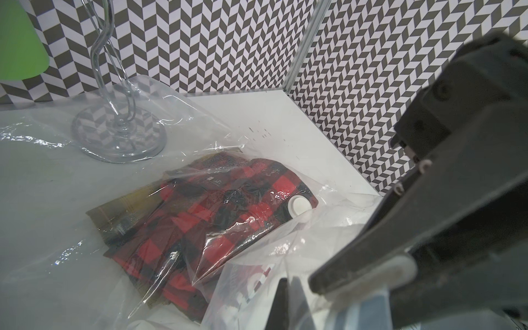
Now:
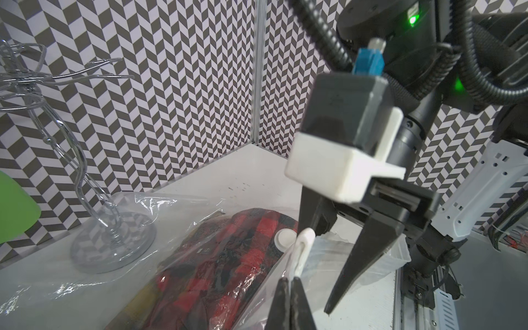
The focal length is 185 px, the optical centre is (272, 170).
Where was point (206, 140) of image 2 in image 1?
[240, 65]
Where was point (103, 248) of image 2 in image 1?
[105, 135]
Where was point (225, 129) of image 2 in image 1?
[263, 61]
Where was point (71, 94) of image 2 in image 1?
out of view
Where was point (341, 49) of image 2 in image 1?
moved
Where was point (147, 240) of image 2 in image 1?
[155, 146]
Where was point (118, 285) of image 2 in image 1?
[119, 180]
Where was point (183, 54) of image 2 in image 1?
out of view
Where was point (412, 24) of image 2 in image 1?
out of view
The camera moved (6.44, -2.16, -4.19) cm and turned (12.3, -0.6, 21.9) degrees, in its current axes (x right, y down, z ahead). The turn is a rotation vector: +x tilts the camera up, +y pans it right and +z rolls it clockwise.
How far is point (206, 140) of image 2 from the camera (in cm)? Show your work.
In image 1: (240, 65)
Lens distortion: small, but non-square pixels can throw off triangulation
Depth by eye ≈ 70.6 cm
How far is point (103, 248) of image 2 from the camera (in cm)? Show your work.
In image 1: (105, 135)
Lens distortion: small
Without the rotation = (105, 135) rotated by (-12.3, 0.6, -21.9) degrees = (112, 239)
Parallax in x = 112 - 103 = 9 px, too small to triangulate
Depth by eye ≈ 41.0 cm
